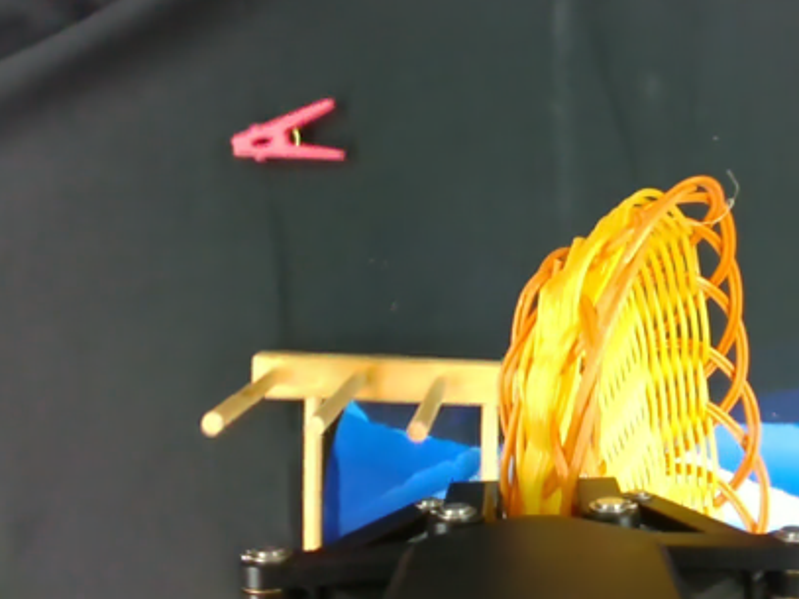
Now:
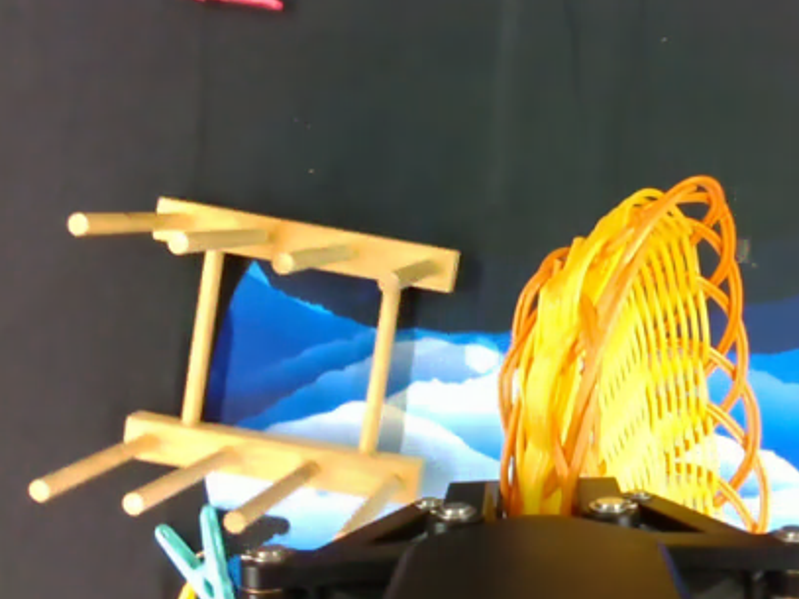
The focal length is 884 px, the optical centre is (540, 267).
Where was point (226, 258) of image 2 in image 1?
[325, 402]
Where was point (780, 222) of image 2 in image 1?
out of view
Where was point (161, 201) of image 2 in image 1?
[256, 359]
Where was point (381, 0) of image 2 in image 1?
[440, 137]
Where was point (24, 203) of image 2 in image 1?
[117, 375]
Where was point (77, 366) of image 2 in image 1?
[193, 523]
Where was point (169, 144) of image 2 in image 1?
[253, 300]
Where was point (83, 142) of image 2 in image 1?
[167, 309]
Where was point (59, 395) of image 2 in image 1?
[179, 553]
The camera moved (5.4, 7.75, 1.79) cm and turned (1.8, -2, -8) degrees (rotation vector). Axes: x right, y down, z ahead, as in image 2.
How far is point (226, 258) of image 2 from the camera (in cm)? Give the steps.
Match in image 1: (325, 402)
Lens distortion: small
Corrected for the turn = (325, 402) rotated by (-1.8, 2, 8) degrees = (338, 400)
Disparity in y = 400 - 258 = 142 px
Pixels from centre = 400 - 267 = 133 px
Depth = (focal length * move down - pixels from centre * move ahead) / disparity = (884 * 7.75 - 133 * 1.79) / 142 = (6851 - 238.07) / 142 = 6612.93 / 142 = 46.6 cm
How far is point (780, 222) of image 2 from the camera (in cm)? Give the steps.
Match in image 1: out of view, so can't triangulate
Depth ≈ 45.1 cm
